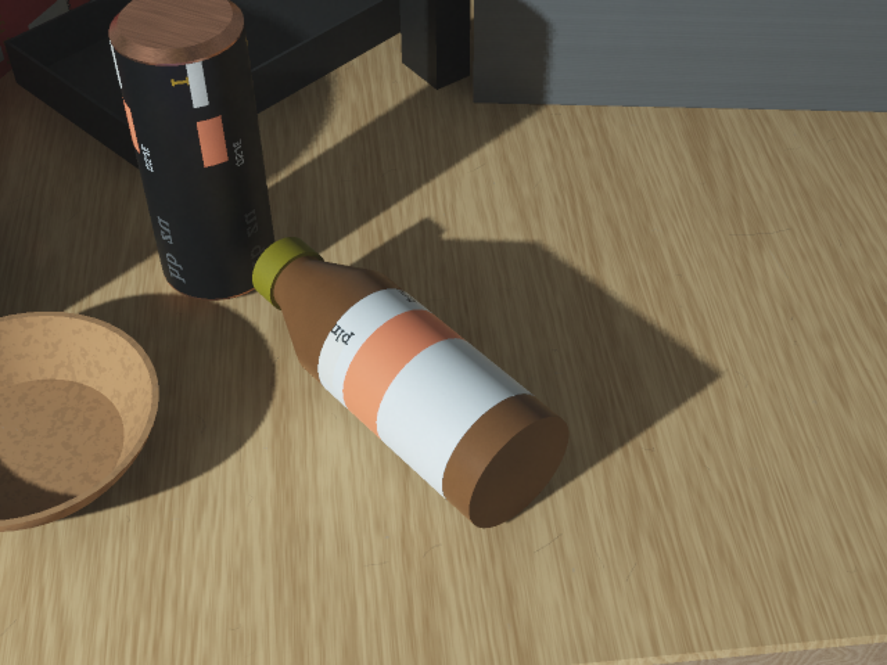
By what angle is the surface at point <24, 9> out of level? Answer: 90°
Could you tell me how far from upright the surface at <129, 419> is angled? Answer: 40°
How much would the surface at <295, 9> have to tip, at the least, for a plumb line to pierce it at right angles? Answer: 0°
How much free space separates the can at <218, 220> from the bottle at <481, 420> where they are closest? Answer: 16 mm
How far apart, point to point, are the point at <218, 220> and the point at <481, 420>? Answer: 157 mm
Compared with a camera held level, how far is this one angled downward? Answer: 46°
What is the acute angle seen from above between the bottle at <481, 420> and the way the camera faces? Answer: 41°
